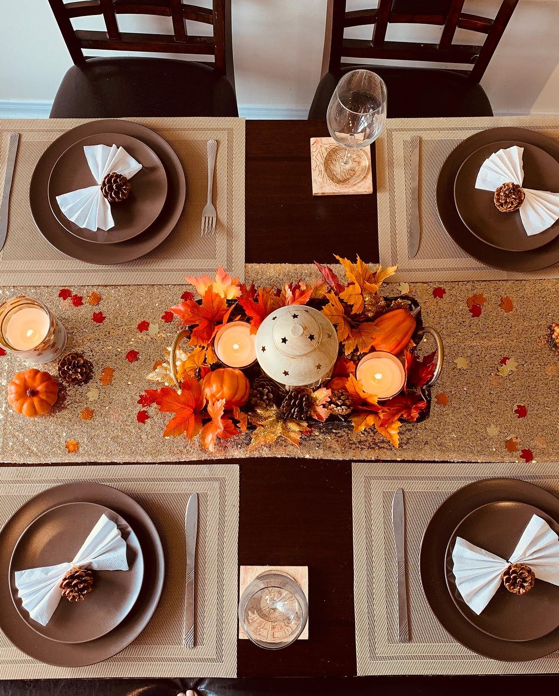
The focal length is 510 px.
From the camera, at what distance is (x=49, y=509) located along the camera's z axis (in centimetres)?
80

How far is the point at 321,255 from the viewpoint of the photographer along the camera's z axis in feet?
3.08

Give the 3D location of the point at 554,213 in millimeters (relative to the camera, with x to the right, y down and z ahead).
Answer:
(487, -239, 909)

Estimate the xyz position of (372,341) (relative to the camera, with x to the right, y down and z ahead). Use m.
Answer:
(0.14, -0.01, 0.78)

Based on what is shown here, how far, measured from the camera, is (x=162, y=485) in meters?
0.84

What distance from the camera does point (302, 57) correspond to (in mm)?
1599

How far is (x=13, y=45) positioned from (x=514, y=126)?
4.83 ft

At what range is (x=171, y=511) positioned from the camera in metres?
0.83

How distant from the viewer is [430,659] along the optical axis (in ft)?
2.56

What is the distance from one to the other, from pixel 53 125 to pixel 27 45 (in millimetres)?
799

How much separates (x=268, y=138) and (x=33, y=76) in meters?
1.15

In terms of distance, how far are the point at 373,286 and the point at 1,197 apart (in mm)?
715

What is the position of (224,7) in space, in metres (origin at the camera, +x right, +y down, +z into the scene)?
(-0.12, -0.75, 1.14)

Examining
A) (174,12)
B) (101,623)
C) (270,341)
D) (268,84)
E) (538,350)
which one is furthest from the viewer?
(268,84)

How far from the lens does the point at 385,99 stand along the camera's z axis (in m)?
0.86

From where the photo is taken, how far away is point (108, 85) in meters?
1.31

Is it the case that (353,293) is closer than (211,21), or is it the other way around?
(353,293)

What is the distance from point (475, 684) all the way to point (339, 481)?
1.19 feet

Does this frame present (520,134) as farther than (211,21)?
No

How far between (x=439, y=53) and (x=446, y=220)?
0.60 meters

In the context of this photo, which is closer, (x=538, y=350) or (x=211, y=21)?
(x=538, y=350)

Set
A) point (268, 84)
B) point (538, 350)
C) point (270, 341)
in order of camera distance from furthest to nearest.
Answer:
point (268, 84) > point (538, 350) > point (270, 341)

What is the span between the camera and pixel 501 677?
2.58 feet
